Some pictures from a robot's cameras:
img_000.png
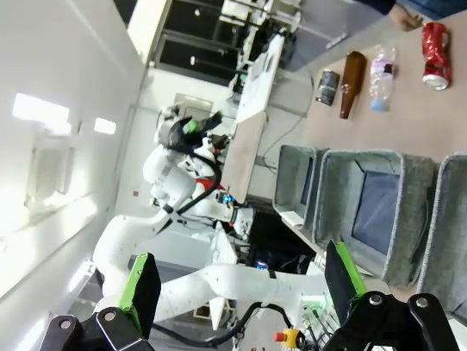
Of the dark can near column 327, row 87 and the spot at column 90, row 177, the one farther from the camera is the spot at column 90, row 177.
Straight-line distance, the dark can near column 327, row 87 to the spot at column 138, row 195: 4.9m.
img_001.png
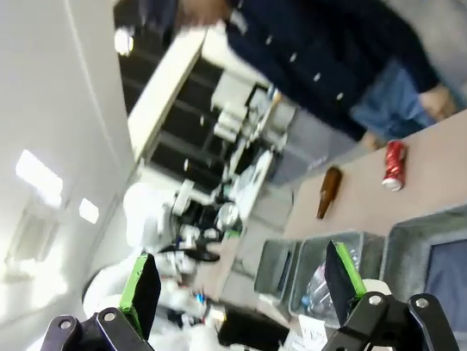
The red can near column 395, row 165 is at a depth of 0.7m.
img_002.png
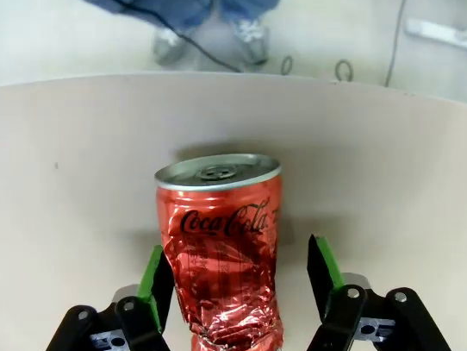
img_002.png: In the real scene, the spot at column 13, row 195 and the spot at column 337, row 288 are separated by 0.2m, point to point.
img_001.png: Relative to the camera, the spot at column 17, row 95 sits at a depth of 1.7m.
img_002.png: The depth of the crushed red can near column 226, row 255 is 0.1m.
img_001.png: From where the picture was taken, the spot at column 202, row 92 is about 5.9m away.
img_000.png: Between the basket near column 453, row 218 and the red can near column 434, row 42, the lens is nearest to the basket.
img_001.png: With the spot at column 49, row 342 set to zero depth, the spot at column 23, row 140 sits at 1.9m.
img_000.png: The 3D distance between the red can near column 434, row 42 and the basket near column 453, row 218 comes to 0.3m.
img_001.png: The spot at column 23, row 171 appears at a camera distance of 2.1m.
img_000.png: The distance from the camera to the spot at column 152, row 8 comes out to 4.7m.
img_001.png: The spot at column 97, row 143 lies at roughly 3.6m from the camera.
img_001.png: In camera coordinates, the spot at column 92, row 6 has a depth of 2.2m.
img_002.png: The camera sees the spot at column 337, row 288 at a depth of 0.1m.
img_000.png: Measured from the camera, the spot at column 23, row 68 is 1.9m away.
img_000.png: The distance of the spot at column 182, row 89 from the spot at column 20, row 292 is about 4.1m.
